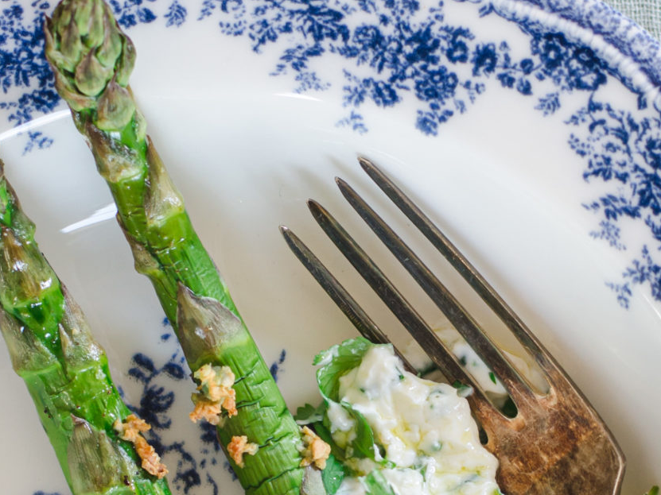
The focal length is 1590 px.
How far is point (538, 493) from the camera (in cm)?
24.8
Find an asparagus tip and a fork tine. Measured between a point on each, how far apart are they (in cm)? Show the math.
Asparagus tip: pixel (88, 52), depth ≈ 23.6 cm
Fork tine: pixel (461, 266), depth ≈ 25.0 cm
Difference across the image ≈ 6.3 cm
Depth difference = 25.0 - 23.6 = 1.4 cm
Distance = √(difference across the image² + depth difference²) = √(6.3² + 1.4²) = 6.5 cm
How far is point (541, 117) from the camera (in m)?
0.249
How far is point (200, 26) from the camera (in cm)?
24.9
